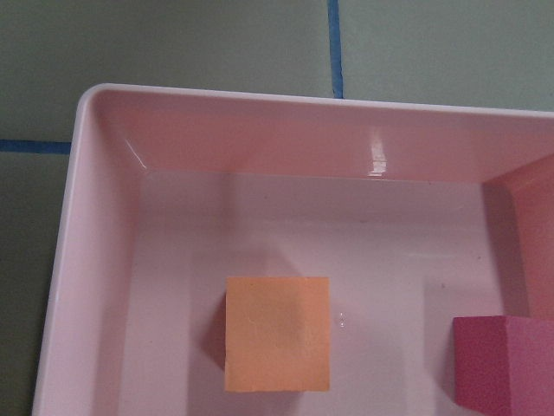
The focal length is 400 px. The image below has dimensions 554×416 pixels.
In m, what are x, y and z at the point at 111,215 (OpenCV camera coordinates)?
(-0.104, 0.003, 0.252)

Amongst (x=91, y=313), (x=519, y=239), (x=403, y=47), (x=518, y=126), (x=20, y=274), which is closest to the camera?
(x=91, y=313)

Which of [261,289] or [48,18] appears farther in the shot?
[48,18]

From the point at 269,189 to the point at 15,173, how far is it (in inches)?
7.58

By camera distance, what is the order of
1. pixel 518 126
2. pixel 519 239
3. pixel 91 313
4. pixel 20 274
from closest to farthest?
pixel 91 313 → pixel 518 126 → pixel 20 274 → pixel 519 239

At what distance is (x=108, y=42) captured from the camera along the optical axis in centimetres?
34.0

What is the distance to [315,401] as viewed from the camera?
0.920ft

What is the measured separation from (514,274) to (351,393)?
0.162 metres

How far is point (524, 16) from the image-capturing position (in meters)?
0.396

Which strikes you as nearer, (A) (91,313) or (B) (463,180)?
(A) (91,313)

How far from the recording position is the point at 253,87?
34.3 centimetres

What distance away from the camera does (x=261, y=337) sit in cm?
22.9

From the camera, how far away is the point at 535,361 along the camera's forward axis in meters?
0.245

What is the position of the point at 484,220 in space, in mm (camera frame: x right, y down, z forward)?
(169, 8, 330)

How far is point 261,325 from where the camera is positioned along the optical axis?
0.231 meters

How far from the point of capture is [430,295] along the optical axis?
0.308m

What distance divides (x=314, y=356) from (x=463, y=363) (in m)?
0.129

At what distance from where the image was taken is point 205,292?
29.2 cm

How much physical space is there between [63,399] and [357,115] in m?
0.217

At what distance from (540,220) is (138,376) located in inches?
12.49

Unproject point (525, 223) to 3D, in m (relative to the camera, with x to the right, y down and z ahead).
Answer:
(0.200, 0.010, 0.325)

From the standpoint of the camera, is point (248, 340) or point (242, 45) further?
point (242, 45)

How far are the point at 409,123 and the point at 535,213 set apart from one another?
14.9cm
